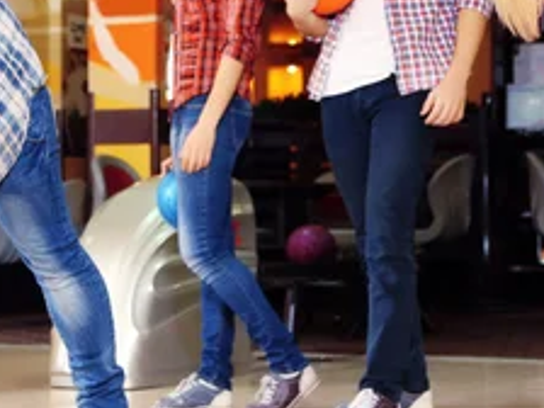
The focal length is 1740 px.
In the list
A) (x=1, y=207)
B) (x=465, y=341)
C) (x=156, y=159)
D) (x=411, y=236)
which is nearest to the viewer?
(x=1, y=207)

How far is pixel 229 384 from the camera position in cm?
483

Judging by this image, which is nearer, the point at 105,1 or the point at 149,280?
the point at 149,280

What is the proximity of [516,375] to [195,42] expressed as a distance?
1966 mm

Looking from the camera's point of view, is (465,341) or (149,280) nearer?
(149,280)

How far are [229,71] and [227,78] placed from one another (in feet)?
0.06

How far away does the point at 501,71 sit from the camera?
518 inches

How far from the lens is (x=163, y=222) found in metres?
5.73

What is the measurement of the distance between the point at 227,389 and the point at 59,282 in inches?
57.7

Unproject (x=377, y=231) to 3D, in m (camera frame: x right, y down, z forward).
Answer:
(0.25, 0.07, 4.10)

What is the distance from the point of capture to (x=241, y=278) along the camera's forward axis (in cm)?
461

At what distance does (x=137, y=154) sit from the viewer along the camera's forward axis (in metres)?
10.4

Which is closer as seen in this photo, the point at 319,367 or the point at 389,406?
the point at 389,406

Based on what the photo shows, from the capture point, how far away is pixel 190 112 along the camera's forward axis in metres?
4.54

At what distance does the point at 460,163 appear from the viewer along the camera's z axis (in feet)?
29.7

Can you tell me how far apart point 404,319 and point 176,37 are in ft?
3.40

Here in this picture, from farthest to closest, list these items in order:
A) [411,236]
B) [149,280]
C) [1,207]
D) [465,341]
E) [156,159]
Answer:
[156,159], [465,341], [149,280], [411,236], [1,207]

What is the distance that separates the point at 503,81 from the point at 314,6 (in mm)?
9162

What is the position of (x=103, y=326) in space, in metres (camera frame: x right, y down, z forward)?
(-0.34, 0.25, 3.47)

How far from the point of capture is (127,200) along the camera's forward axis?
232 inches

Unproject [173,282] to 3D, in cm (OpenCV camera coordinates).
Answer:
(-32, 26, 570)

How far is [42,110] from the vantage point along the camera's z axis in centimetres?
331

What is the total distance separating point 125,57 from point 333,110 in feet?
20.7
